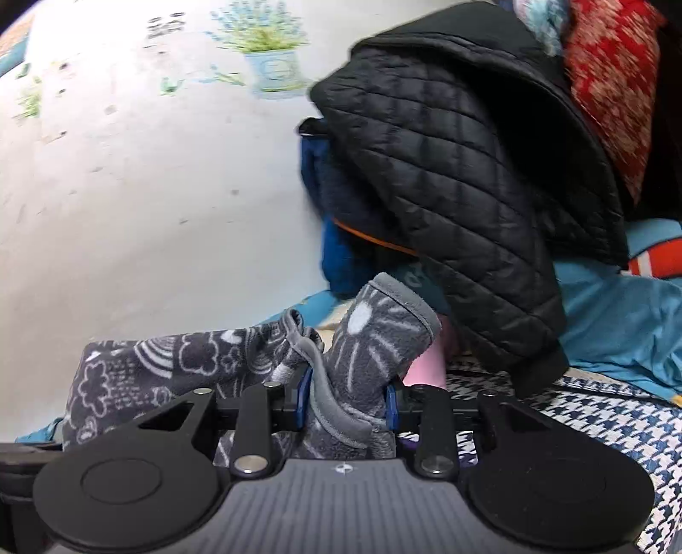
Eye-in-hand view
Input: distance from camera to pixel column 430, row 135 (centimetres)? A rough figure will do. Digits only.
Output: 31
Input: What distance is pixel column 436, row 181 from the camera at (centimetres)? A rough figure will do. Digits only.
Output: 31
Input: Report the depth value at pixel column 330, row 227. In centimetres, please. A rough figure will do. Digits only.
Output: 58
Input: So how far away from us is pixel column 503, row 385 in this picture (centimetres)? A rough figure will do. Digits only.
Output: 37
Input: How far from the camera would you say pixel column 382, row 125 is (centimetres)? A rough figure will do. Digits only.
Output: 34
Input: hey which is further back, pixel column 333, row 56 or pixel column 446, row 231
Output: pixel column 333, row 56
